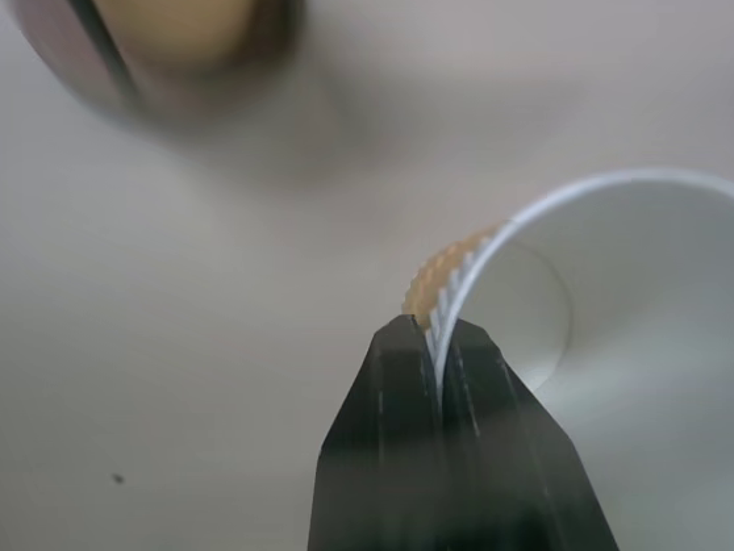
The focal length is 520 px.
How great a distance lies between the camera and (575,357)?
0.144 m

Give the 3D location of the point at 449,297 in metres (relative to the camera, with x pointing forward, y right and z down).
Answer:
(0.079, 0.013, 0.003)

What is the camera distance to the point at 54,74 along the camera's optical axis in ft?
0.632

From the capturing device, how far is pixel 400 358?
0.073 metres

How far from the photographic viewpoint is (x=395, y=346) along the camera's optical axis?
76 mm

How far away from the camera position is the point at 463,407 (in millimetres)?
68

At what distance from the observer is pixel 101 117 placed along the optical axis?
198 mm

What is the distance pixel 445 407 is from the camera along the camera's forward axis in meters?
0.073

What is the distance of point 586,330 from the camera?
143mm

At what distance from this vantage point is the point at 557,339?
0.152 metres
